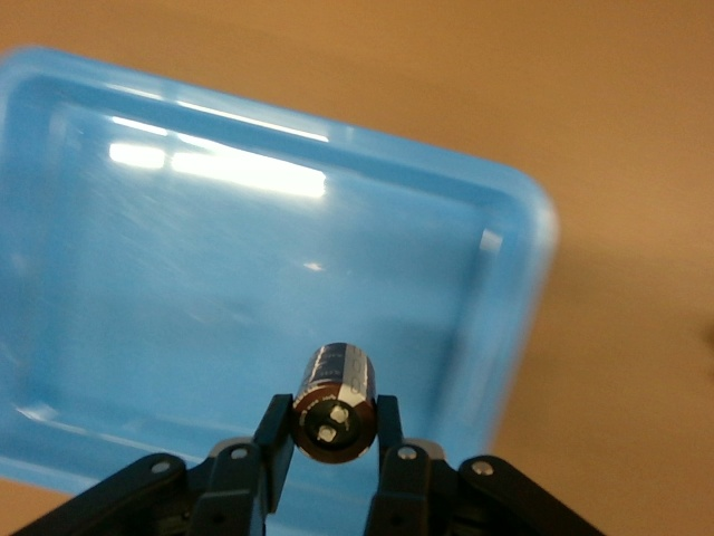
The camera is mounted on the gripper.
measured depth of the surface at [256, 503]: 9.2 cm
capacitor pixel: [334, 400]
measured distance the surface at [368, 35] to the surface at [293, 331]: 18.9 cm
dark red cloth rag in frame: no
